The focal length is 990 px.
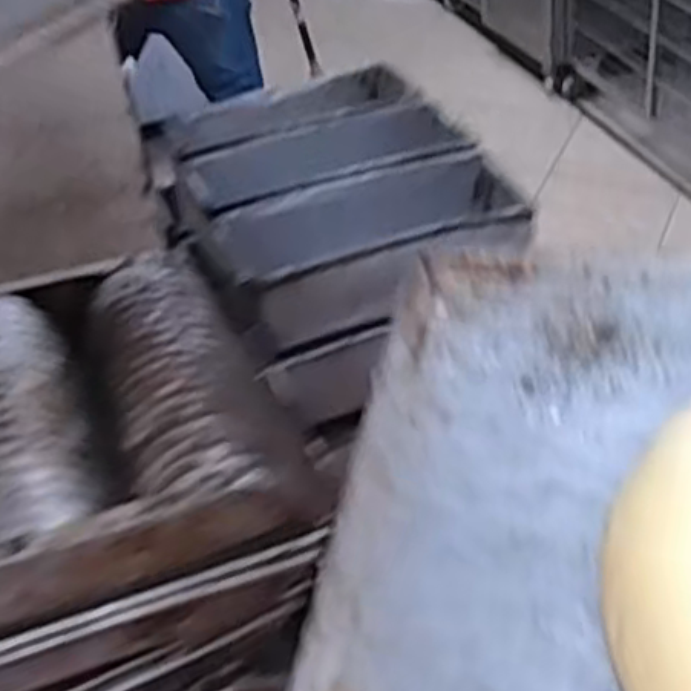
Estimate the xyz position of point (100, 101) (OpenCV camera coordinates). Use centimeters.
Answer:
(-26.2, -26.3, 108.9)

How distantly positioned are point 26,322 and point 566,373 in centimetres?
40.0

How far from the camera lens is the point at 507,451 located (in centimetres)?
39.7

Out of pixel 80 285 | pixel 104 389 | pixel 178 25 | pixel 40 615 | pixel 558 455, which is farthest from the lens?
pixel 178 25

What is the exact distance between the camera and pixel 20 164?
1.108 metres

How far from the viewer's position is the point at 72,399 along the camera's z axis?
24.38 inches

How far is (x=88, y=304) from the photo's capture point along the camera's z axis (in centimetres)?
69.5

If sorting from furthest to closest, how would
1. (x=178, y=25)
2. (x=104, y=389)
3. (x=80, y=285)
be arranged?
(x=178, y=25), (x=80, y=285), (x=104, y=389)

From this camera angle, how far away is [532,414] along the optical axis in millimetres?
406

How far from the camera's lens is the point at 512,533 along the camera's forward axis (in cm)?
37.3

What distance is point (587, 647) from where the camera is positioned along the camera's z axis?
0.336 metres

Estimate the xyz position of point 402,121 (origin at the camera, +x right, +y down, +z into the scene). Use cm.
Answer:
(5.4, -21.2, 92.7)

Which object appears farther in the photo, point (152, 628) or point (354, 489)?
point (152, 628)

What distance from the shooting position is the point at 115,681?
0.609m

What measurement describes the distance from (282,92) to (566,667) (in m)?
0.791

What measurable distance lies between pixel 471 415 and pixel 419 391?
0.026 m

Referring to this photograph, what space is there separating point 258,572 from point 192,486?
64 millimetres

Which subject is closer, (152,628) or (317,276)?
(152,628)

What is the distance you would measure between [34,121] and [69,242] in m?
0.160

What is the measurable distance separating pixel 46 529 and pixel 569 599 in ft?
0.936

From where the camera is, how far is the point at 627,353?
412 millimetres

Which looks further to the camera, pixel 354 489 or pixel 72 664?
pixel 72 664

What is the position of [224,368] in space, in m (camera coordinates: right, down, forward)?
(-0.072, 0.014, 0.607)
